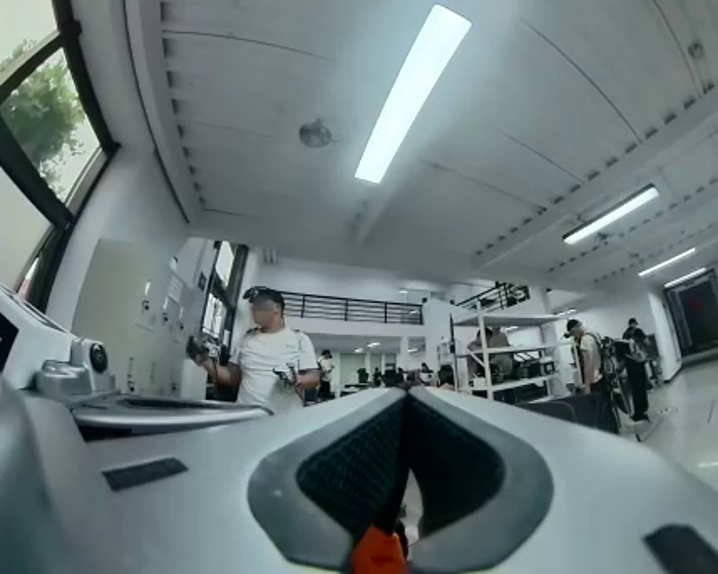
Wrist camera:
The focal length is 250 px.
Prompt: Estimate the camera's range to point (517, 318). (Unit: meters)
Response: 2.921 m, roughly.

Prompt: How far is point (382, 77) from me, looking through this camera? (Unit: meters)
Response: 1.298 m or so.

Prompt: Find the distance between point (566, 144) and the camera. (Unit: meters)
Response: The camera is 1.498 m from point (566, 144).

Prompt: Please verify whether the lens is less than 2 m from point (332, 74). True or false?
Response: true

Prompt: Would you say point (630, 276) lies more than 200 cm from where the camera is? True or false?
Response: true

